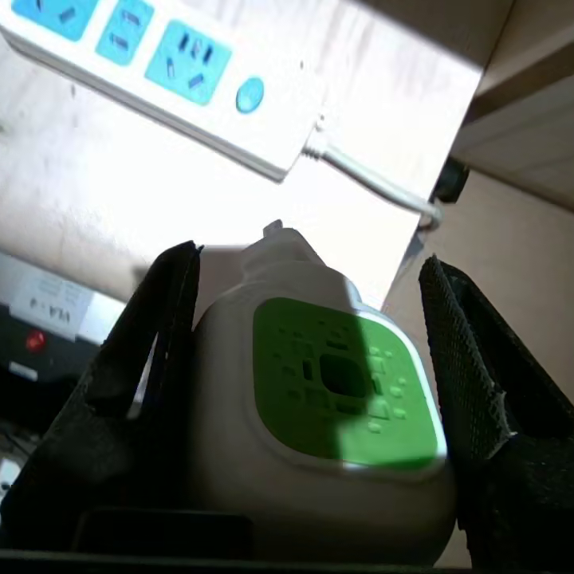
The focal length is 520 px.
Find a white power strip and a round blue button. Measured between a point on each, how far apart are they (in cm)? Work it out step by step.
White power strip: at (140, 49), depth ~ 24.9 cm
Round blue button: at (250, 92), depth ~ 25.8 cm
Difference in the image plane ~ 5.6 cm
Depth difference = 25.8 - 24.9 = 0.9 cm
Distance = sqrt(difference in the image plane**2 + depth difference**2) = sqrt(5.6**2 + 0.9**2) = 5.7 cm
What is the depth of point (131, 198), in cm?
28.3
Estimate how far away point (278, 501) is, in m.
0.074
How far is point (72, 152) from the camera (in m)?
0.276
